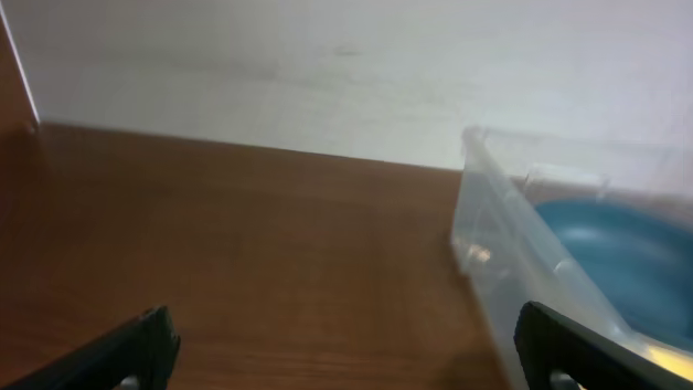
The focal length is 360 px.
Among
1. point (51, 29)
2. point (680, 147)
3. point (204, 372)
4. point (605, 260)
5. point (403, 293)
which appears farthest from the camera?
point (680, 147)

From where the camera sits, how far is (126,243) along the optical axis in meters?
0.38

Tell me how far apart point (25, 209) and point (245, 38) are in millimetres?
356

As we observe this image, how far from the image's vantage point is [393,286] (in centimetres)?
35.9

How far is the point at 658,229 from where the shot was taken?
1.251 ft

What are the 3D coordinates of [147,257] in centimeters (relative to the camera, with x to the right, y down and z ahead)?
(-20.0, 6.3, 35.9)

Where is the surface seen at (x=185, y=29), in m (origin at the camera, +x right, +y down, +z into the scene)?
(-0.241, -0.249, 0.539)

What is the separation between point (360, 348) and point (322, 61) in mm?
421

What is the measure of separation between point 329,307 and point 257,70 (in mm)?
398

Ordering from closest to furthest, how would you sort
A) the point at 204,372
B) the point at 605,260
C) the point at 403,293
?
1. the point at 204,372
2. the point at 403,293
3. the point at 605,260

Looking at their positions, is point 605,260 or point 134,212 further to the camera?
point 134,212

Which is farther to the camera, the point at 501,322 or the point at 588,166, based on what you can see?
the point at 588,166

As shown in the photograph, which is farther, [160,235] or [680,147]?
[680,147]

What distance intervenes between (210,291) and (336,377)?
0.14m

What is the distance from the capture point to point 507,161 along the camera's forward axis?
1.319 ft

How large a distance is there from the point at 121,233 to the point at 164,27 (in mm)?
333

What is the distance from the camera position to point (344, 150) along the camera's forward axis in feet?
2.03

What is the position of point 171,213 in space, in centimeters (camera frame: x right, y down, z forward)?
(-20.9, 2.2, 42.8)

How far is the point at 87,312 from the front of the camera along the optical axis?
29.6 centimetres

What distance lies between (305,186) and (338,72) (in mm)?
186

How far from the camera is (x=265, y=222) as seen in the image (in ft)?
1.42

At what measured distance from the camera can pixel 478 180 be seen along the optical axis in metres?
0.34

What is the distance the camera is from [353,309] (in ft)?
1.07
